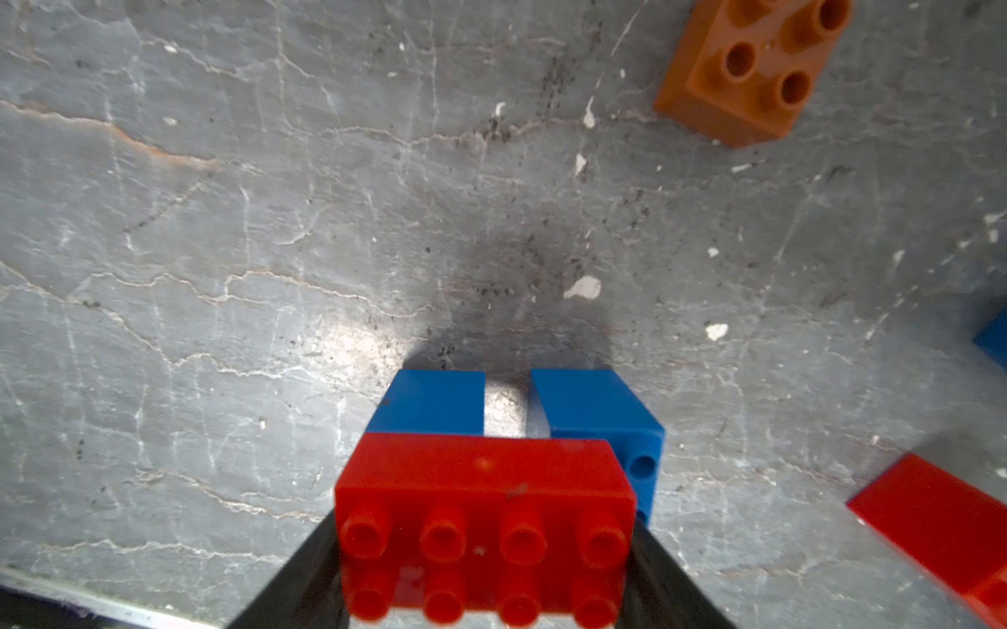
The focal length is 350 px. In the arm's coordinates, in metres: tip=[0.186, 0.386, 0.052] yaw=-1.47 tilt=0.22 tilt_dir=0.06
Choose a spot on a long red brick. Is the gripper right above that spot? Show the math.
Long red brick: at (484, 490)
Where the gripper would land: (487, 516)
Error right in the image ≈ 0.000 m
Error up in the image ≈ 0.025 m
Image right, in the arm's axes = (cos(yaw), sin(yaw)) = (cos(-1.47), sin(-1.47)) = (0.101, -0.995)
Image up, in the arm's axes = (-sin(yaw), cos(yaw)) = (0.995, 0.101)
Move = error right · image right + error up · image up = 0.000 · (0.101, -0.995) + 0.025 · (0.995, 0.101) = (0.025, 0.003) m
Target = tip + move = (0.186, 0.386) + (0.025, 0.003) = (0.211, 0.389) m
Length of the move = √(0.025² + 0.003²) = 0.025 m
Lined up (within 0.02 m)? 0.025 ≥ 0.02, so no
